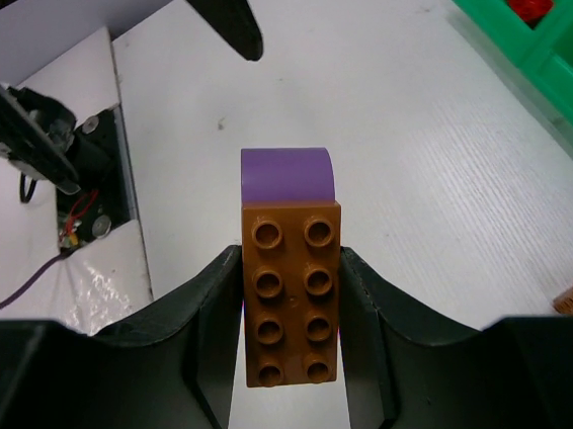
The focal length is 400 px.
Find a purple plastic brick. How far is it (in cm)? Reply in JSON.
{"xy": [275, 174], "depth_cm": 13.4}
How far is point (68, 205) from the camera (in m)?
0.552
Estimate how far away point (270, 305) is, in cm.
12.8
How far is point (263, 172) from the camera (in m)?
0.134
